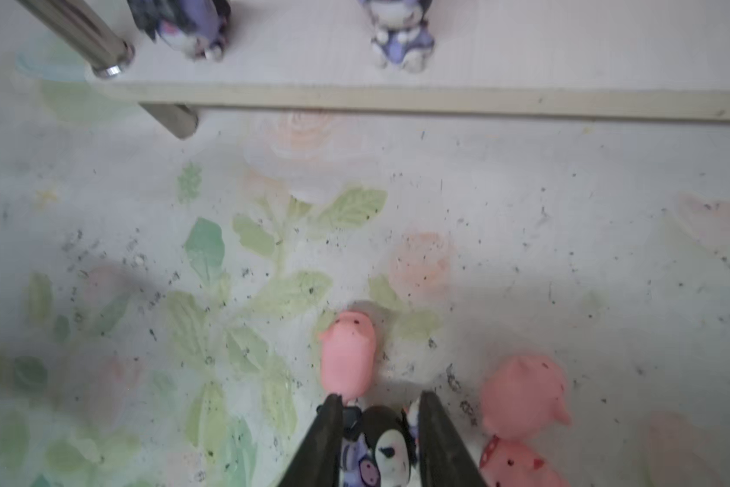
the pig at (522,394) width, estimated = 40 mm
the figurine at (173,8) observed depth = 148 mm
